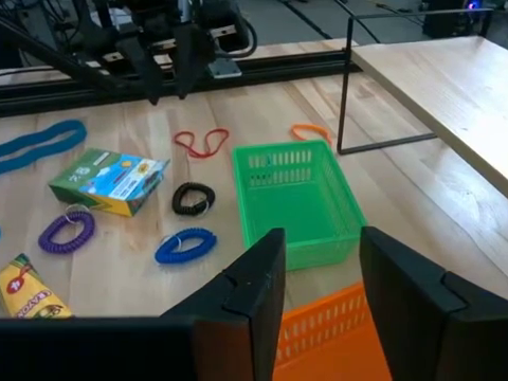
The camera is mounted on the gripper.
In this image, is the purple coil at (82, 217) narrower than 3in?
Yes
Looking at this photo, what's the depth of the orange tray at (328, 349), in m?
Around 0.282m
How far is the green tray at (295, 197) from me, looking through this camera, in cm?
Around 42.0cm
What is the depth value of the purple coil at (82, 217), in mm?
Around 376mm
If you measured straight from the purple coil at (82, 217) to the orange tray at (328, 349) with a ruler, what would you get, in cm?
Around 29.5cm
